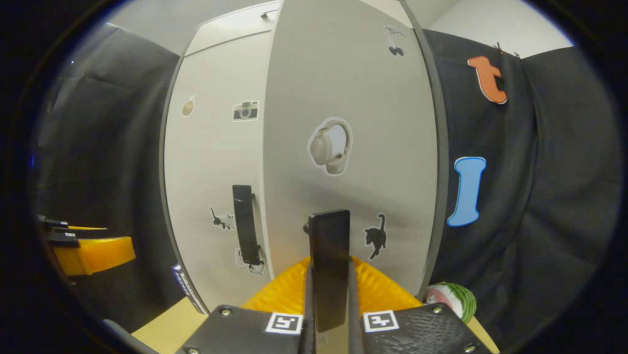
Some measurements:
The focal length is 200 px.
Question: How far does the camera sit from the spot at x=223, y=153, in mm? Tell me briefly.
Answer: Around 304 mm.

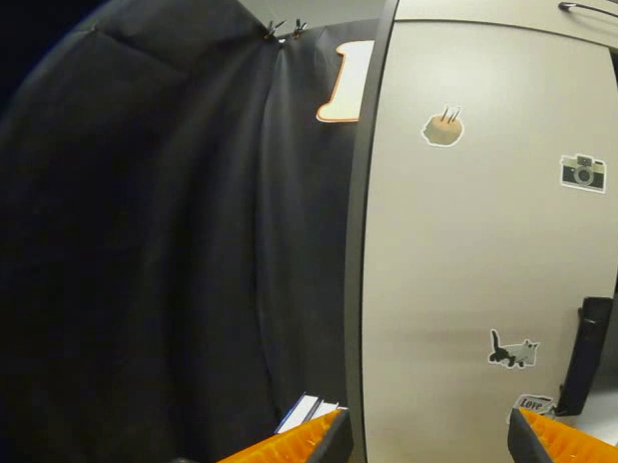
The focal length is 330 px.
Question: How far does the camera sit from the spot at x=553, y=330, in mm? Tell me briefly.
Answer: Around 216 mm.

